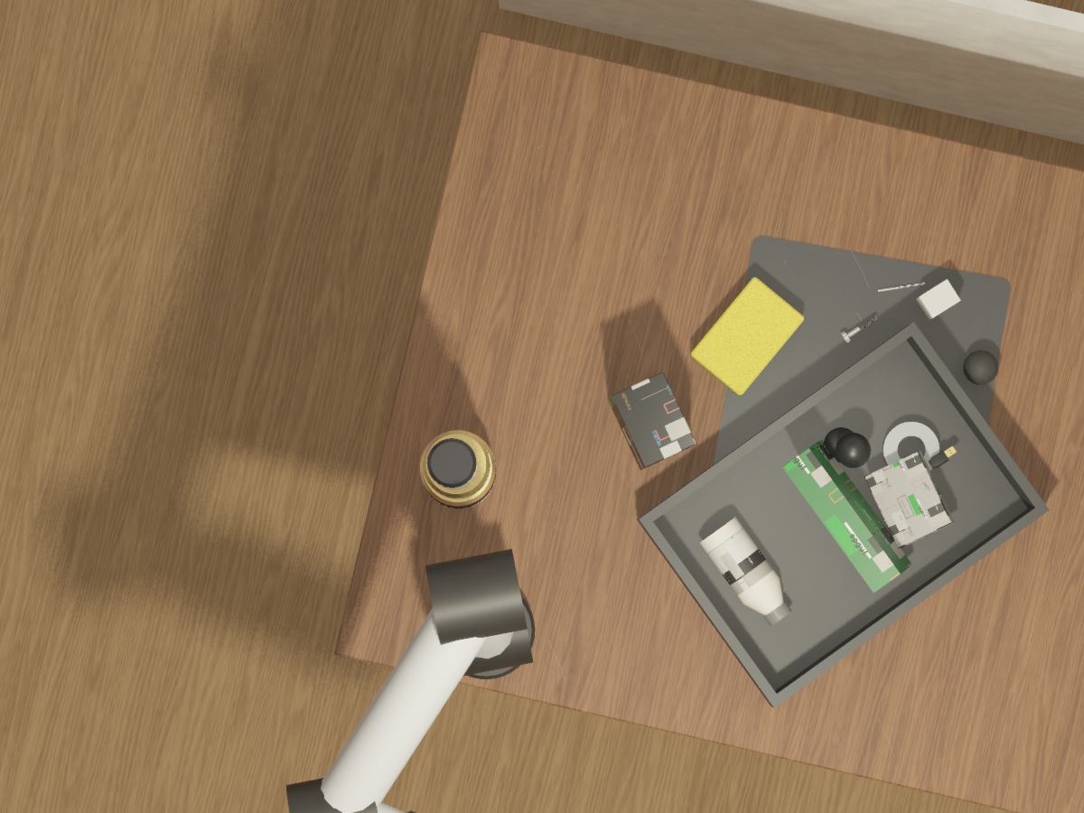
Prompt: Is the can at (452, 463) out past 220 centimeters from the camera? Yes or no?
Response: Yes.

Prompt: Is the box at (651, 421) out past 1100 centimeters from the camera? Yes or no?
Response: No.

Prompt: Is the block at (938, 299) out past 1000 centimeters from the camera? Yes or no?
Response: No.

